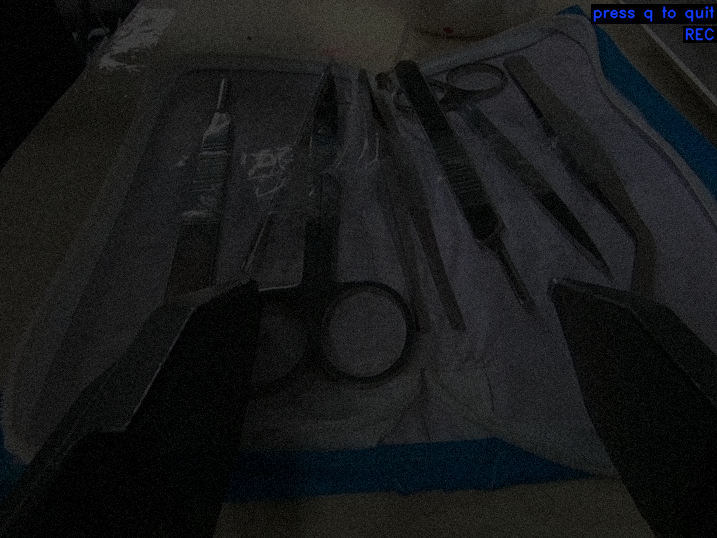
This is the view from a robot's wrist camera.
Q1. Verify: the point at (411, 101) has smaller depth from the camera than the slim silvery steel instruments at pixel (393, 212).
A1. No.

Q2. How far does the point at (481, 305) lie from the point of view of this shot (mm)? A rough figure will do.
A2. 101 mm.

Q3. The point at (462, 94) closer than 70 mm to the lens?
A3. No.

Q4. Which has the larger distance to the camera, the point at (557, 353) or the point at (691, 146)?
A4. The point at (691, 146).

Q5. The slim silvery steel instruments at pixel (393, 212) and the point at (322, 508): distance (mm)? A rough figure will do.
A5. 73 mm.

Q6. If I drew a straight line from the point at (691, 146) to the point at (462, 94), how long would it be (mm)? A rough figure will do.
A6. 75 mm.

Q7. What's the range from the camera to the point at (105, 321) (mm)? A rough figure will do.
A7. 100 mm.

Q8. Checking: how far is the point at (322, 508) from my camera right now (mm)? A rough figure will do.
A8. 78 mm.

